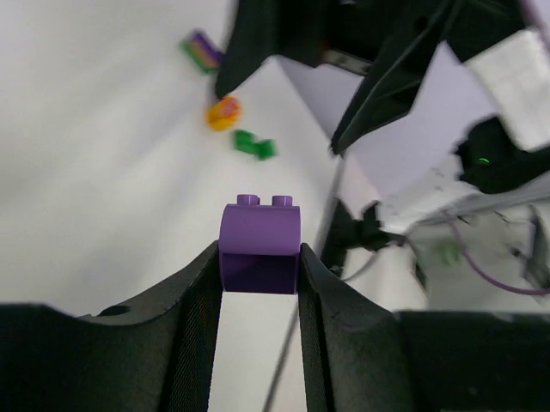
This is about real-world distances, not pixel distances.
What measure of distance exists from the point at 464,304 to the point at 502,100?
122.2cm

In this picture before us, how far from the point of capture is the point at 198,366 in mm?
98

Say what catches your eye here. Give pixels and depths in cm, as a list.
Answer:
- purple two-stud brick [259, 245]: 12.9 cm

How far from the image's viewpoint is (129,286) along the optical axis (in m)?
0.380

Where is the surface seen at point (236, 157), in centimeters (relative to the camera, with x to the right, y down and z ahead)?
(-6.3, -8.6, 57.5)

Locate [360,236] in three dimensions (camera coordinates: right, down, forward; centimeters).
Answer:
(18.1, 5.9, 70.1)

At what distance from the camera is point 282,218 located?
0.133m

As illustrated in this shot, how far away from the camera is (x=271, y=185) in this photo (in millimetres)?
633

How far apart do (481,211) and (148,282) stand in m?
0.891

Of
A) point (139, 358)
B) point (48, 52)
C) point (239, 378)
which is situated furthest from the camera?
point (239, 378)

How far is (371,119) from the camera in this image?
20.0cm

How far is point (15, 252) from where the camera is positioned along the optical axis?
12.08 inches

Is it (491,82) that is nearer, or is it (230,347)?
(491,82)

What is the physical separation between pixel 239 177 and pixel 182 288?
0.484 m

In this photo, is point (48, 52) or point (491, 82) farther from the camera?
point (48, 52)

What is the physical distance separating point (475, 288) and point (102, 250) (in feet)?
4.373

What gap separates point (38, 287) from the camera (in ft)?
1.026

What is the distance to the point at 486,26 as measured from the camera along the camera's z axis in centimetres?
25.8
